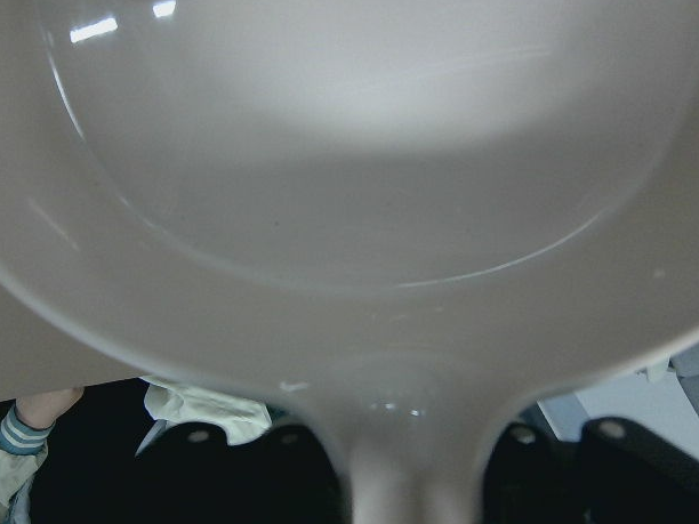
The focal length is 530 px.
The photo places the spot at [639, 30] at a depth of 16.9 cm.
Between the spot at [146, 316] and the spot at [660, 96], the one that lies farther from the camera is the spot at [660, 96].
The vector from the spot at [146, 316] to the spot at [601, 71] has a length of 16.0 cm.
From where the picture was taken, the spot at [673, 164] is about 17.5 cm away.
